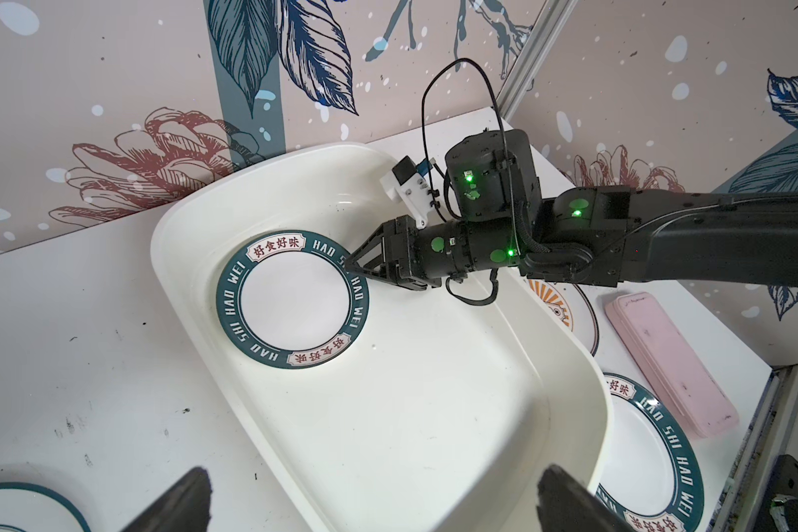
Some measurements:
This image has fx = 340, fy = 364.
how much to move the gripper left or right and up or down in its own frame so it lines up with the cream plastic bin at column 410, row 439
It's 4.5 centimeters right and 21.8 centimeters down in the gripper's frame.
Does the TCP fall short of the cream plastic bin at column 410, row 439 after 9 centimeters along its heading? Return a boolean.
true
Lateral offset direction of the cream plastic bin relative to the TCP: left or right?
Right, judging by the image.
